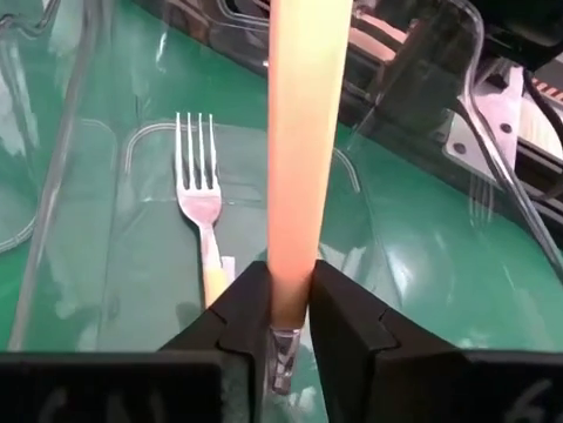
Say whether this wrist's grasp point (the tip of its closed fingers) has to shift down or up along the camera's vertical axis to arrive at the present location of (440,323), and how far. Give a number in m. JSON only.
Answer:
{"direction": "down", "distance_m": 0.045}

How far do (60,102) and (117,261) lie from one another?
0.113 m

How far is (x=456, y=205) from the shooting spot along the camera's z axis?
0.273 metres

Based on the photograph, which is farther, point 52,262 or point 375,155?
point 375,155

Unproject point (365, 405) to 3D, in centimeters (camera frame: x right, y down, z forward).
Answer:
(1.4, 3.2, 6.4)

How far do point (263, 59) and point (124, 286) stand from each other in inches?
7.56

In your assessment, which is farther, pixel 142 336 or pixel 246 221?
pixel 246 221

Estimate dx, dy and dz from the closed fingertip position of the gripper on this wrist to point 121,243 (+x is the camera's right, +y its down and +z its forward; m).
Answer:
(-0.082, -0.003, 0.076)

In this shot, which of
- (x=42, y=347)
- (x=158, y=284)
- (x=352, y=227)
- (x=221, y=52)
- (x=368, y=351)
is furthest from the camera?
(x=221, y=52)

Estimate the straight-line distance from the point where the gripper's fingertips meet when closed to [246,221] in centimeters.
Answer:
10.5

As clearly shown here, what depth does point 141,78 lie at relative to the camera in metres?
0.249

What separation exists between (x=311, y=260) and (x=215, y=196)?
127mm

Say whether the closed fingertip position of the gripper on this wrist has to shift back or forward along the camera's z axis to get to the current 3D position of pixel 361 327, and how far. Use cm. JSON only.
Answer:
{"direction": "back", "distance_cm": 4.1}

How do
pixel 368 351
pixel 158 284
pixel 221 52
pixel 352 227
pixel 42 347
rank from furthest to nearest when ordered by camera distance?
pixel 221 52, pixel 352 227, pixel 158 284, pixel 42 347, pixel 368 351

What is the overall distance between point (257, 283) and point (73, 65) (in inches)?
9.10

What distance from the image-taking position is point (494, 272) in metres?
0.259

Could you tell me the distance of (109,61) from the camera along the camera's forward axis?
249mm

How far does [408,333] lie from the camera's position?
67 millimetres

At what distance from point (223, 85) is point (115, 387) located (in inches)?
10.16

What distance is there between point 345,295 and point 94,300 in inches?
5.28

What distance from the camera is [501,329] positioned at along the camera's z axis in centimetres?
23.8

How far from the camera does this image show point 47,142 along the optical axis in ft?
0.665

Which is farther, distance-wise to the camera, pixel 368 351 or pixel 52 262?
pixel 52 262

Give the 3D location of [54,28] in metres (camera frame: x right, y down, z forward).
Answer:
(-0.159, -0.128, 0.250)

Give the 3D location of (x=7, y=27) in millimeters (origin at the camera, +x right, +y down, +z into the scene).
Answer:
(-183, -123, 236)

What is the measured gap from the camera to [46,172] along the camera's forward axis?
0.634 ft

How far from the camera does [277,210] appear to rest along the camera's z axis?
0.087 m
